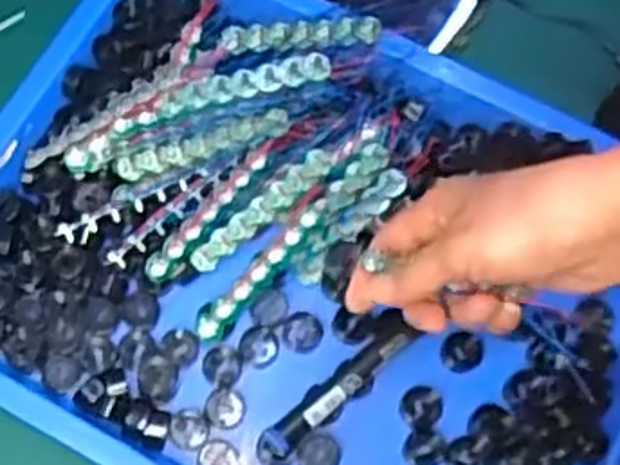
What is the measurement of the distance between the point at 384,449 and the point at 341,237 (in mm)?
117

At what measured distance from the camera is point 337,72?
0.57 metres

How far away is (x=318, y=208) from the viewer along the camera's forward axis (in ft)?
1.85

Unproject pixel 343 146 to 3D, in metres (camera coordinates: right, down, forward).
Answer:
(0.018, -0.048, 0.575)

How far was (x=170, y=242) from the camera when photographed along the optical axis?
529 mm

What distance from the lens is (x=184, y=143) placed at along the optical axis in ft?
1.79

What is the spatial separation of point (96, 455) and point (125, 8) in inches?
10.53

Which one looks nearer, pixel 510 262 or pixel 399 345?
pixel 510 262

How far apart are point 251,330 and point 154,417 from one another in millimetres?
71

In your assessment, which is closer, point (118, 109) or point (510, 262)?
point (510, 262)

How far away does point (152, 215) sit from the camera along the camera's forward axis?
1.775 ft

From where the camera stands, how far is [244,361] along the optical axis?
1.776 feet

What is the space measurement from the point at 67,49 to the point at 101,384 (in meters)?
0.20

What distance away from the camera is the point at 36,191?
21.85 inches

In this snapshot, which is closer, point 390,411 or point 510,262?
point 510,262

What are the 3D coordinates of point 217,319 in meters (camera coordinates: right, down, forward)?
(-0.050, 0.047, 0.537)

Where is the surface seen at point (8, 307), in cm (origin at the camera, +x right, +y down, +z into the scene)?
(-16.3, 4.0, 52.8)

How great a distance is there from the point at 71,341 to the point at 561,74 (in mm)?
343

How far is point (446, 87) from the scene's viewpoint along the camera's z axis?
59.9 centimetres

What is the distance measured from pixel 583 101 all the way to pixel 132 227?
29.4cm

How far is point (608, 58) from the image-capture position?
2.067 ft
